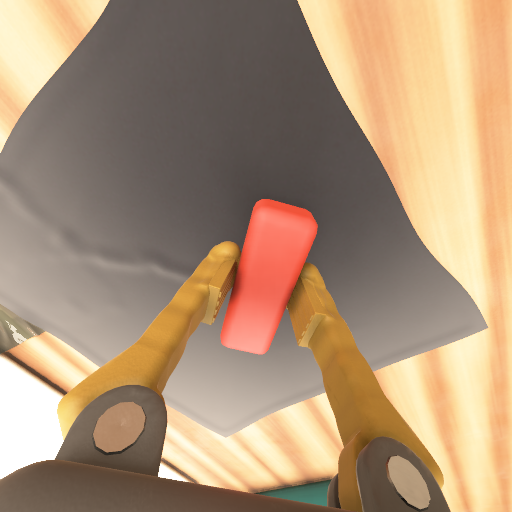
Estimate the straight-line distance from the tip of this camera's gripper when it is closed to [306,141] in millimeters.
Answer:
97

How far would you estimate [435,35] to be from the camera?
131 millimetres

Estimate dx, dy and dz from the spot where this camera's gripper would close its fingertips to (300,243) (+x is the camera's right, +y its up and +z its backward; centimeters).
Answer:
(1.6, 1.6, 3.3)

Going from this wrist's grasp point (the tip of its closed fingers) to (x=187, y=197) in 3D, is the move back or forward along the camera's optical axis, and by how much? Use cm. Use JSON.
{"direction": "forward", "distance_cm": 4.4}

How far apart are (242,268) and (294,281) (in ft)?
0.09

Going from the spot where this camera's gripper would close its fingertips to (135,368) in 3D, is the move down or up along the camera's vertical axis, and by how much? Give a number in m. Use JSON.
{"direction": "down", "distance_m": 0.018}

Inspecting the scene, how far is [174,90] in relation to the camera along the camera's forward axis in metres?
0.15

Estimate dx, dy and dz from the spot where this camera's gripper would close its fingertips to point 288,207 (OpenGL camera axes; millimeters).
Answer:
(11, 34, 28)

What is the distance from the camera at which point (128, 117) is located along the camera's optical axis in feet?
0.51

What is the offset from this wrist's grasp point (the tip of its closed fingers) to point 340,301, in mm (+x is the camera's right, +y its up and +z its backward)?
(77, -33, -84)

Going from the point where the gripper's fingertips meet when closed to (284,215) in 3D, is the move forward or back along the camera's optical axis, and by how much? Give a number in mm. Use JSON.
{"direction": "back", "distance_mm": 36}

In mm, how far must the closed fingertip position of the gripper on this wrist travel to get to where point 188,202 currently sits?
91

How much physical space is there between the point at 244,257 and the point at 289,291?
2.9cm

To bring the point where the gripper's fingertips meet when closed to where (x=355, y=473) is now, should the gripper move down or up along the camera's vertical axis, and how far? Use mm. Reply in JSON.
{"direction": "down", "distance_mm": 43}

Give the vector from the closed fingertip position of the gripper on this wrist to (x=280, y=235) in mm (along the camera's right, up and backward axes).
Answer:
(7, 20, 34)

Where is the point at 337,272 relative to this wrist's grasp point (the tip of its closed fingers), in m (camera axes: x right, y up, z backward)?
(0.069, -0.004, -0.070)

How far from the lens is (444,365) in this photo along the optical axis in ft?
0.84

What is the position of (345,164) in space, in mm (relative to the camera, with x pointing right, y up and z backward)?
(64, 65, -164)

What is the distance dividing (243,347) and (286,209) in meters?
0.08

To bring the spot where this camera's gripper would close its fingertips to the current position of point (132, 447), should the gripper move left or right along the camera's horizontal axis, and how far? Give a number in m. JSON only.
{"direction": "left", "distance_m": 0.028}
